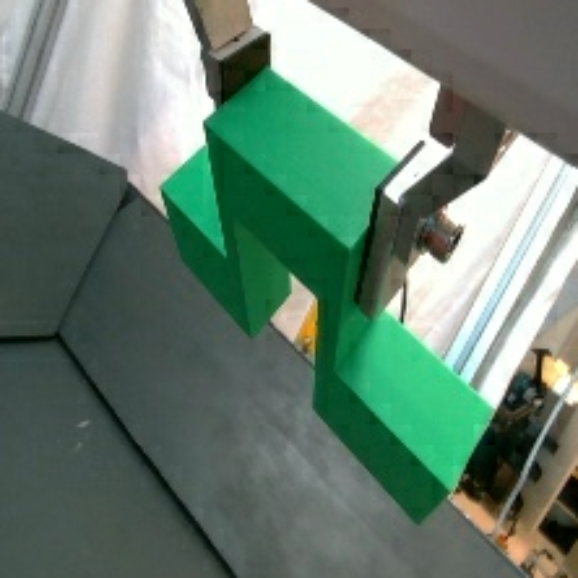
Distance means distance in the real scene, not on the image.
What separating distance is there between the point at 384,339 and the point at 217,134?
0.080 m

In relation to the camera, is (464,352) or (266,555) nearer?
(266,555)

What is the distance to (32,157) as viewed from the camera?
497mm

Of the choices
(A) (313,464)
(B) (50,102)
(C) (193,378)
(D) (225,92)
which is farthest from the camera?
(B) (50,102)

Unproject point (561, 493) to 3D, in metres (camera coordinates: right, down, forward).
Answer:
(2.547, 1.437, 3.814)

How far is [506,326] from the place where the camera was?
1.620 feet

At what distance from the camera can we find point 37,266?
49.3cm

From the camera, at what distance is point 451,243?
0.320ft

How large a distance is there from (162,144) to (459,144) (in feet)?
2.517

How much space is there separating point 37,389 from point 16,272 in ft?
0.371

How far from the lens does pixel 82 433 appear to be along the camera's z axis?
42.5 centimetres

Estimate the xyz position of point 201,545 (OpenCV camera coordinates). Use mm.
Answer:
(-90, 199, 412)

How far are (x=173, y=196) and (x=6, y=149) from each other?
0.407m

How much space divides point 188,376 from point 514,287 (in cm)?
39.8

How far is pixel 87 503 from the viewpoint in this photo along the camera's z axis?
36.5cm

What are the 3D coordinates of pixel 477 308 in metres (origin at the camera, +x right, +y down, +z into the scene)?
(0.232, 0.018, 0.505)

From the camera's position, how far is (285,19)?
0.651m

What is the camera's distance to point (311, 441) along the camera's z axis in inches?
18.53

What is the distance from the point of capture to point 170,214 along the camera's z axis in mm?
194

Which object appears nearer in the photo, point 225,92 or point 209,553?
point 225,92

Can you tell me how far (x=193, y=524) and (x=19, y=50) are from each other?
0.854 meters

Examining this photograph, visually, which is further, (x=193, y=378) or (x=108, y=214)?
(x=108, y=214)

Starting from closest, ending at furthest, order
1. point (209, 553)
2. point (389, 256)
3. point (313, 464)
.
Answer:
1. point (389, 256)
2. point (209, 553)
3. point (313, 464)
